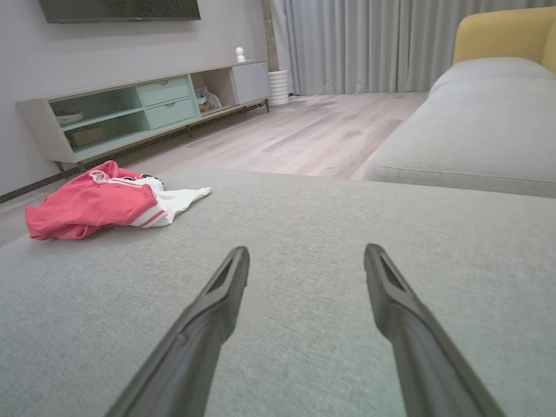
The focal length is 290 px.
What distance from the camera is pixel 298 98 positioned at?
3.66m

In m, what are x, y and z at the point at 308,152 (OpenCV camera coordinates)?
(0.190, -0.345, 1.782)

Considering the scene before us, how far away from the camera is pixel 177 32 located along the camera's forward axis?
252.9 cm

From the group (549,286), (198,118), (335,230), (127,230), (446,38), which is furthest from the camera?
(446,38)

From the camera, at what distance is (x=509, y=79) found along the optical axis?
3.439 feet

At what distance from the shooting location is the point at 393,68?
3217 millimetres

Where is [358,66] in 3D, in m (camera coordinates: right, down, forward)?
(0.954, -1.671, 3.412)

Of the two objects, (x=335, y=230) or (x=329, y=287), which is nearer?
(x=329, y=287)

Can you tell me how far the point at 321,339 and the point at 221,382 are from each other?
68 millimetres

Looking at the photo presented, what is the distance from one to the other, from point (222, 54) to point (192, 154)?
4.559 ft

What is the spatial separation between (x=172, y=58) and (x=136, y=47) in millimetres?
306

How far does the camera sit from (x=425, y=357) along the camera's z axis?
0.202 ft

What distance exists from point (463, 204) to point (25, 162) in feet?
7.72

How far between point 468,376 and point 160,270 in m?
0.27

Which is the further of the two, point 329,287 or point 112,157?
point 112,157

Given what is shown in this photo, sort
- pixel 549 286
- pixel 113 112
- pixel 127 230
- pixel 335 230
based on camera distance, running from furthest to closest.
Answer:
pixel 113 112
pixel 127 230
pixel 335 230
pixel 549 286

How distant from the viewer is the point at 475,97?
82.5 centimetres

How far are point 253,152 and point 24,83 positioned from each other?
1380 millimetres

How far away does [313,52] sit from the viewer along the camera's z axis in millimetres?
3628

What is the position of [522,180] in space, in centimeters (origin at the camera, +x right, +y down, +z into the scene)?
(39.7, -4.6, 43.0)

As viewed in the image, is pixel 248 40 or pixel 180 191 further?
pixel 248 40

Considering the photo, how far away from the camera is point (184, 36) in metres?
2.59

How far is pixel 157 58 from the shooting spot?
7.972 ft
